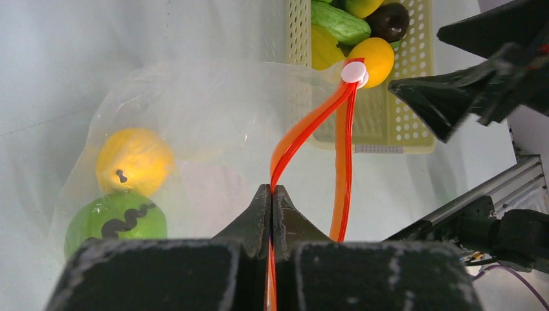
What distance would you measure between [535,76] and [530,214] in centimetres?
33.4

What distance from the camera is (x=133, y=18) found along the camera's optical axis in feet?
1.07

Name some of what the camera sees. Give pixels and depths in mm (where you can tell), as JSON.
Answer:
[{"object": "zip-top bag", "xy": [194, 129], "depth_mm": 349}, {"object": "zipper", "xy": [304, 126]}, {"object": "yellow fruit", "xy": [133, 162], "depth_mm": 272}]

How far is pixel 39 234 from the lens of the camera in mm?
285

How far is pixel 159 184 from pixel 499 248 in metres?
0.50

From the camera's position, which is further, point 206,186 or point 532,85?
point 206,186

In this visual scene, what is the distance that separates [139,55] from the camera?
1.077 ft

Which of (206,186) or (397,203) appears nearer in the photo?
(206,186)

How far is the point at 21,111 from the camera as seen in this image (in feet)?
0.93

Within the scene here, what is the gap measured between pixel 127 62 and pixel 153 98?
0.05 meters

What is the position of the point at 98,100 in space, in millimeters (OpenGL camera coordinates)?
(-199, 62, -310)

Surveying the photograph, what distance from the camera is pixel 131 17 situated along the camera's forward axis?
32.7 cm

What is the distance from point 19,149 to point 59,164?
0.04m

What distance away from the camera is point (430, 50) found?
0.40m

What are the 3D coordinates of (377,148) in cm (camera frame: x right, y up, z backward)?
(12.8, 0.9, -35.5)

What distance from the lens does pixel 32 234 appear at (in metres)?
0.28

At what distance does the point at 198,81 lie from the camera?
0.35 meters

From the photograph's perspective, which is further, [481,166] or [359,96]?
[481,166]
